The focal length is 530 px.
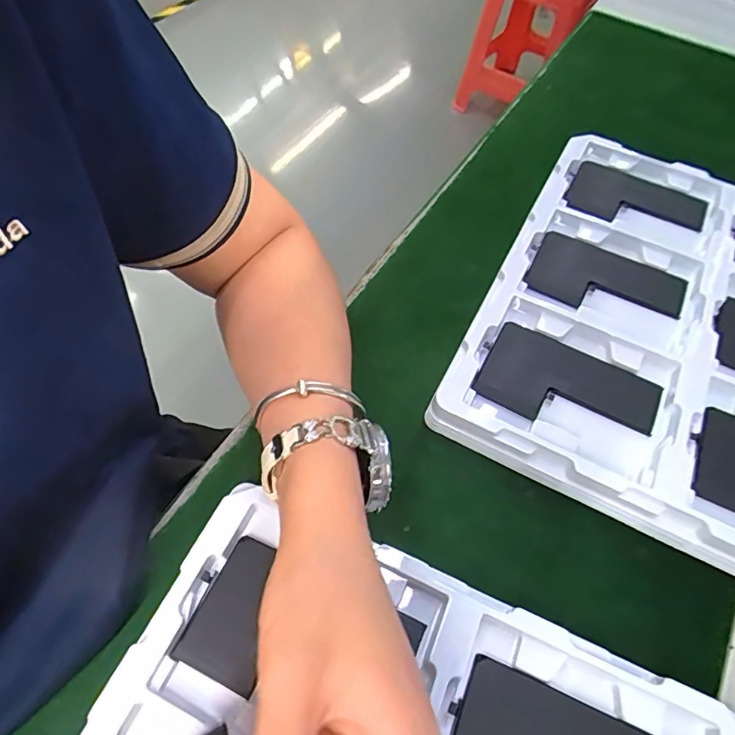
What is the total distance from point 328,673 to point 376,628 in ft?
0.08

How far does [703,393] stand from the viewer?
1.076 feet

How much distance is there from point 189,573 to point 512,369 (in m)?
0.22

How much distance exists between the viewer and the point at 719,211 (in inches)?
16.47

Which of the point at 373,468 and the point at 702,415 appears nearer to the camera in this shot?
the point at 373,468

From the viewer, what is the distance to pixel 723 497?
0.972 feet

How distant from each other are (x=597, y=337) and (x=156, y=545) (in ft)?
0.99

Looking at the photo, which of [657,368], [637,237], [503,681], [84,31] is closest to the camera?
[84,31]

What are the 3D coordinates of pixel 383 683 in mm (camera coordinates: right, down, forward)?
(5, 106, 176)

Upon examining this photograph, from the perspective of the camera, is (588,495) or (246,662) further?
(588,495)

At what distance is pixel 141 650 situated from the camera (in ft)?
0.82

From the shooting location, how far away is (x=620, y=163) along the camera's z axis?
1.479 feet

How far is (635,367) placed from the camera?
1.120 ft

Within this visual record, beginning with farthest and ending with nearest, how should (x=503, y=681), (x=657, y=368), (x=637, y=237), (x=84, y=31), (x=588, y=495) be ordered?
(x=637, y=237)
(x=657, y=368)
(x=588, y=495)
(x=503, y=681)
(x=84, y=31)

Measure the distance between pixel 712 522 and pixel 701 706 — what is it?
88 millimetres

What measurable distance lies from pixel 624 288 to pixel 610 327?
0.04 m

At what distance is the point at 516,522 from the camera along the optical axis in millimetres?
311

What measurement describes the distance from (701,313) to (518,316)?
0.420ft

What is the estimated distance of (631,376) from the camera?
33.9cm

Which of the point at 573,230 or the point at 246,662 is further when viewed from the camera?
the point at 573,230

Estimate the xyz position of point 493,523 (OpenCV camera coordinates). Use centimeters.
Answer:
(7.4, 9.2, 31.0)

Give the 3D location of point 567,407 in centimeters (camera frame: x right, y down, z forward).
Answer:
(12.4, 2.5, 32.7)

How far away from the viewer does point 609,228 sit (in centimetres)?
40.8
